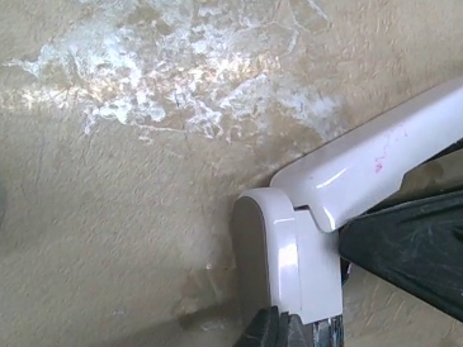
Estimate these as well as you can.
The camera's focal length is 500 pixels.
Q1. How much does the wrist need to advance for the fingertips to be even with the white stapler at (387, 164)? No need to be exact. Answer in a sentence.
A1. Ignoring sideways offset, the white stapler at (387, 164) is ahead of the fingertips along the approach axis by 47 mm.

Q2. Determine whether the gripper is lined up with the white stapler at (387, 164) to a tolerance of 20 mm.
A2. No

